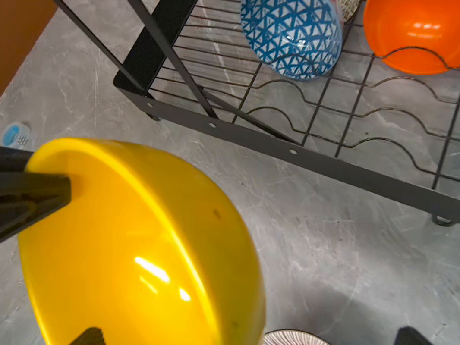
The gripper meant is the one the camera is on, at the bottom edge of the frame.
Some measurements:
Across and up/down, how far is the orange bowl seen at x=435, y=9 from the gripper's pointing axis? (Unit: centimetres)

17.9 cm right / 10.0 cm up

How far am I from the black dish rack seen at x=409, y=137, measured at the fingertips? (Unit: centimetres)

27.9 cm

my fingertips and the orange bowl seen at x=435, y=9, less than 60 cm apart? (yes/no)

yes

